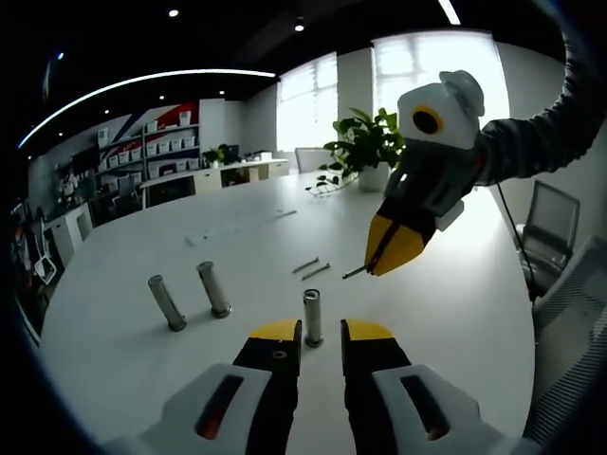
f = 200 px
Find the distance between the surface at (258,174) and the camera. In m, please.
It's 3.479 m away.
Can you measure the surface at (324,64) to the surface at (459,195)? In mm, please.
They're about 3870 mm apart.
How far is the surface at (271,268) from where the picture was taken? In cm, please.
The depth is 29.7 cm.
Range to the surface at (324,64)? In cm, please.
266.1 cm or so.
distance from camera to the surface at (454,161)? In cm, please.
I'd say 14.3 cm.
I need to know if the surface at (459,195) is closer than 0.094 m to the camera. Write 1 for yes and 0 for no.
0
